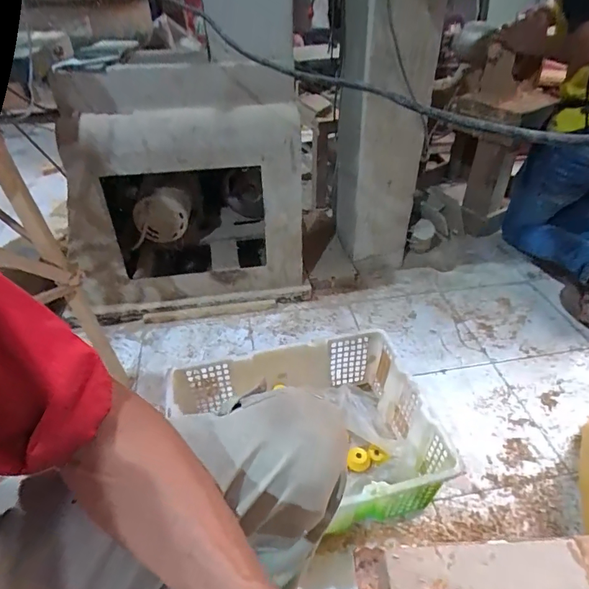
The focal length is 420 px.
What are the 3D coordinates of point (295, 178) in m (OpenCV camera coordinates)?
(0.002, -0.312, 1.127)

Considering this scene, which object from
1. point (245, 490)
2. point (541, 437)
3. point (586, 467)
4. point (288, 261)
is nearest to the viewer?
point (245, 490)

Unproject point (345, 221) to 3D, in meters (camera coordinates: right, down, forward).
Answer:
(0.174, -0.251, 1.448)

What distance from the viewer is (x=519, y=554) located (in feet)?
1.126

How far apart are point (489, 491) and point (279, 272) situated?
768 millimetres

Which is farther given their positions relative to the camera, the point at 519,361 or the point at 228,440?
the point at 519,361

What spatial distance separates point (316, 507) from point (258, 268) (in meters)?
0.973

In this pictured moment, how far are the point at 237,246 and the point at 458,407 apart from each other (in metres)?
0.742

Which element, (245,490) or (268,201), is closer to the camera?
(245,490)

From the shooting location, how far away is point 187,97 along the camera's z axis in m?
1.062

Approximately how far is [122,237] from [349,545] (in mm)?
1032

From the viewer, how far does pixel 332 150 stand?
67.46 inches

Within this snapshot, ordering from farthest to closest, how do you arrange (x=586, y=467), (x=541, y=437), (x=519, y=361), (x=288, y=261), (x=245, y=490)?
1. (x=288, y=261)
2. (x=519, y=361)
3. (x=541, y=437)
4. (x=586, y=467)
5. (x=245, y=490)

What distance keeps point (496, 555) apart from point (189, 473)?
0.259m

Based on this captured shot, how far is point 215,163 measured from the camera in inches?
41.65

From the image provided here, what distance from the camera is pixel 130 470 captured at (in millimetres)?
273

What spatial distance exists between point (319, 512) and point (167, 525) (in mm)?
131

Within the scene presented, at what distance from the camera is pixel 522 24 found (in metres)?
1.001

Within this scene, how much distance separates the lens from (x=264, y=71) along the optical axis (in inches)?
42.07

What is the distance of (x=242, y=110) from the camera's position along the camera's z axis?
3.527 feet

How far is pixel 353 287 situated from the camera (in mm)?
1382

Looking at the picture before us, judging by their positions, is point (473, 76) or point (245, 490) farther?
point (473, 76)

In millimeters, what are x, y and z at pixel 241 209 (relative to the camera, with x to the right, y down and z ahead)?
(-176, -287, 1411)
